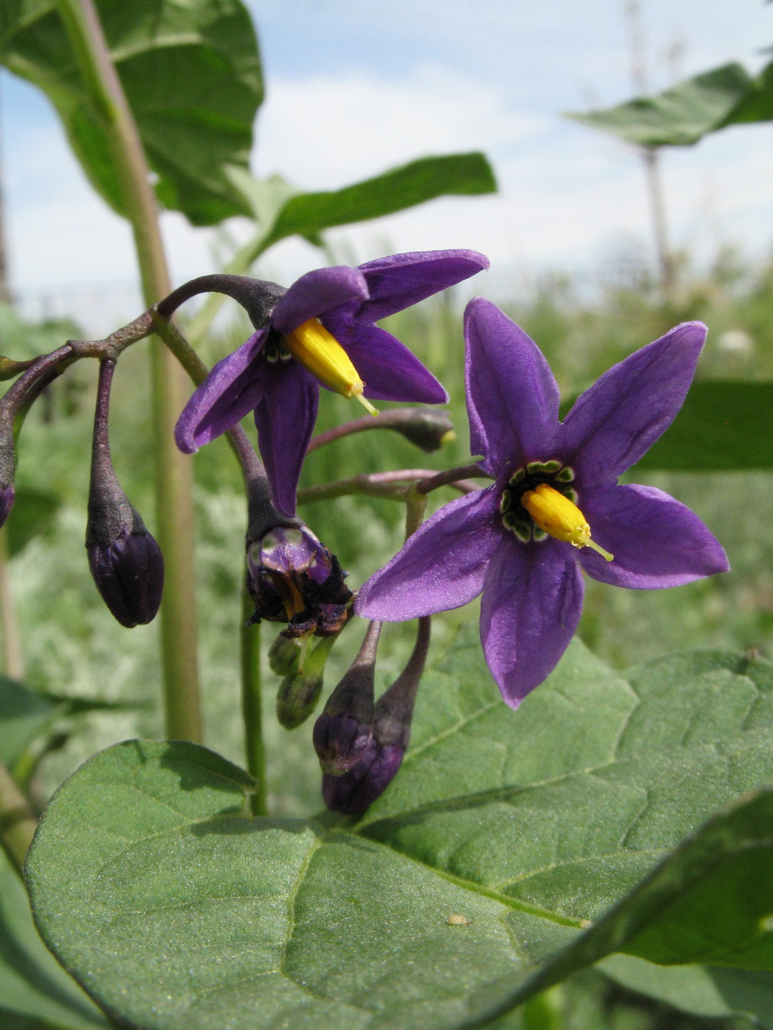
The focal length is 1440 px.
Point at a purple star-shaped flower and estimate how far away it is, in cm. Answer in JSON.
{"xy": [567, 468], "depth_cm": 7.0}
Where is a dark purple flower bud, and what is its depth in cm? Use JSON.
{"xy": [118, 533], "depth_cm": 6.8}
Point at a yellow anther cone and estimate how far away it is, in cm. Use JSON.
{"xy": [327, 360], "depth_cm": 6.6}
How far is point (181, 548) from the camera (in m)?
0.089
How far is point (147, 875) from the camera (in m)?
0.064
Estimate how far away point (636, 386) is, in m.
0.066
